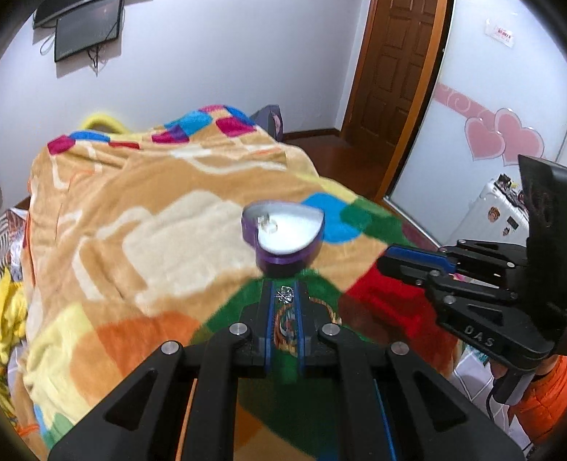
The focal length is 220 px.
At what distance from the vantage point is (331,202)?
34.2 cm

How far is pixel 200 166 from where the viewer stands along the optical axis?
35.3cm

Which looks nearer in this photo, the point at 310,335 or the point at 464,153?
the point at 310,335

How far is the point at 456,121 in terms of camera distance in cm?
72.0

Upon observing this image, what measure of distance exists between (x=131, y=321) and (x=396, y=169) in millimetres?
1278

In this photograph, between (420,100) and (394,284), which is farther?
(420,100)

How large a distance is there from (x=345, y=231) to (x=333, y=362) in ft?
0.802

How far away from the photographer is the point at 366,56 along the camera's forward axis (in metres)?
1.424

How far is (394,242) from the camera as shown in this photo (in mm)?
290

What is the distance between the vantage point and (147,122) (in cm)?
106.5

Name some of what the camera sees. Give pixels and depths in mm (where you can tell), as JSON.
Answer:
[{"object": "purple heart-shaped tin", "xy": [285, 237], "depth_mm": 251}, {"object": "small silver flower-shaped jewel", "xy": [285, 294]}, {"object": "brown door", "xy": [391, 72], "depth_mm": 1333}, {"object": "patchwork fleece blanket", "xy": [147, 228], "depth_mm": 260}]

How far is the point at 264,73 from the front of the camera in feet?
4.243

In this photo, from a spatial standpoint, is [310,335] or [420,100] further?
[420,100]

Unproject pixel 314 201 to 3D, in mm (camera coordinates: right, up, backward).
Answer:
(47, 44, -338)

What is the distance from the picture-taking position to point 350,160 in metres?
1.782

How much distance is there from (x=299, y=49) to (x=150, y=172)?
5.356 feet

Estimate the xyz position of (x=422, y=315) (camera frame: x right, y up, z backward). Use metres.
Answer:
(0.155, -0.095, -0.201)

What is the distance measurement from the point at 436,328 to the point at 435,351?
1.09 inches
